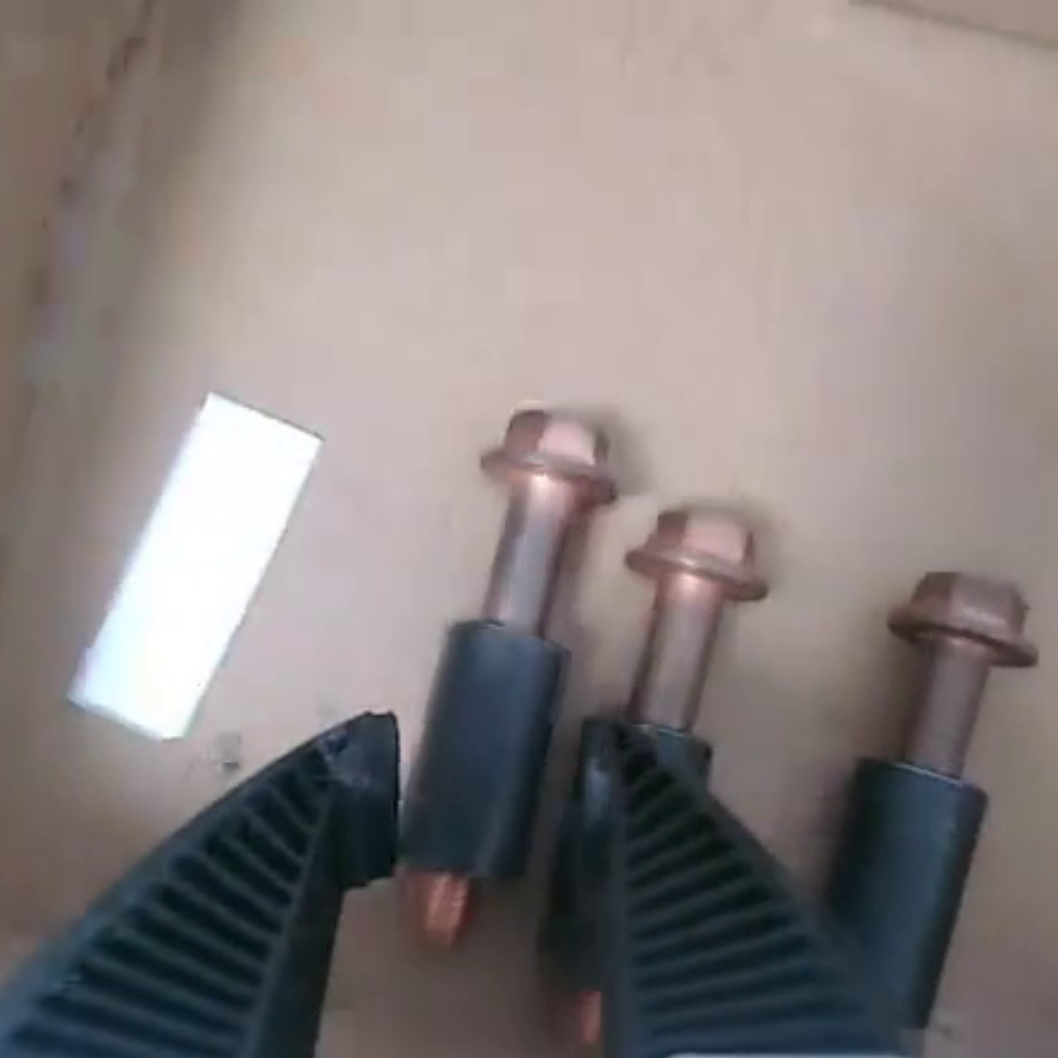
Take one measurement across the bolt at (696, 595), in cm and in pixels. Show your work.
Physical size ≈ 2.9 cm
Opposite edges: (696, 508), (696, 711)
Size in the image = 711 − 508 = 203 px
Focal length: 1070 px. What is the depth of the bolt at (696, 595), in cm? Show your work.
Distance = focal length × physical size / size in the image = 1070 × 2.9 / 203 = 15.3 cm
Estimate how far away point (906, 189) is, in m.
0.18
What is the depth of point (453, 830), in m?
0.14
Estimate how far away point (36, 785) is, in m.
0.16
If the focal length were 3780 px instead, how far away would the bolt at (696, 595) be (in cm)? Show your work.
Distance = focal length × physical size / size in the image = 3780 × 2.9 / 203 = 54.0 cm
